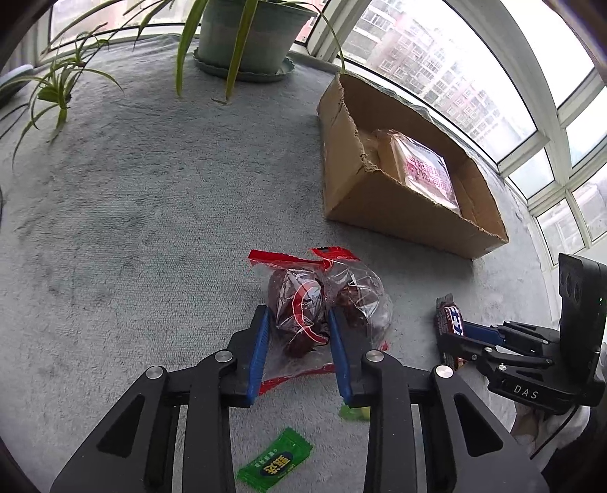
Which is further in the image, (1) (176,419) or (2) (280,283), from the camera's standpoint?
(2) (280,283)

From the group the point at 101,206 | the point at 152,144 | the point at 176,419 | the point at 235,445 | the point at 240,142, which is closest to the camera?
the point at 176,419

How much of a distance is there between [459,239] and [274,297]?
0.198 meters

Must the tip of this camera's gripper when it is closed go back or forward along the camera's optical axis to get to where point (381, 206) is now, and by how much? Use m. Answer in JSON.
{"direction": "forward", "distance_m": 0.027}

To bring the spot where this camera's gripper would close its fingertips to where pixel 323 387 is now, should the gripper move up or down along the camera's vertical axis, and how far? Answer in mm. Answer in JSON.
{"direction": "down", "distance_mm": 50}

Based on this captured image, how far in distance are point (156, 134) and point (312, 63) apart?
34.3 centimetres

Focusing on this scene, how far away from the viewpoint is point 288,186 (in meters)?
0.183

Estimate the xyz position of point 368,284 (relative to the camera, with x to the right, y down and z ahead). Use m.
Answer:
(0.040, 0.019, 0.130)

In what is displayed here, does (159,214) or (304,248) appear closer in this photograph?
(159,214)

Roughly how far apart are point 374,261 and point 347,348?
0.378ft

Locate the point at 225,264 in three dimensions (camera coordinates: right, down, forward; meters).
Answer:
(-0.045, 0.007, 0.138)

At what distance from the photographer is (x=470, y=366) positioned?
182mm

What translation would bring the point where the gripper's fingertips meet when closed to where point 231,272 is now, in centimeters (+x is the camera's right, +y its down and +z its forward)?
(-4.1, -2.2, 0.7)

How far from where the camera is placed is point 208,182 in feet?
0.514

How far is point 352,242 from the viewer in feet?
0.605

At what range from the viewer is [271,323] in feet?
0.358

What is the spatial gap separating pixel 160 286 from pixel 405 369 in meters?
0.129

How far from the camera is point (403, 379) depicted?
6.2 cm

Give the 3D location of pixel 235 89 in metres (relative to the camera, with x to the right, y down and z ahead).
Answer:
(-0.075, -0.192, 0.219)

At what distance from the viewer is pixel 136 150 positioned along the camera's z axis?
0.466 ft

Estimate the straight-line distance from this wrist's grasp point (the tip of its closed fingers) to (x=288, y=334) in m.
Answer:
0.026

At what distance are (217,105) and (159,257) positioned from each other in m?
0.172

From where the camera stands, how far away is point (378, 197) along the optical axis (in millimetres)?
149

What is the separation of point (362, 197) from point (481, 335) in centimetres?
17.0

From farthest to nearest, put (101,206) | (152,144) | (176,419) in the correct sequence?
(152,144), (101,206), (176,419)

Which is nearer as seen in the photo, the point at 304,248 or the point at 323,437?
the point at 323,437

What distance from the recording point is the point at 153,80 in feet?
0.597
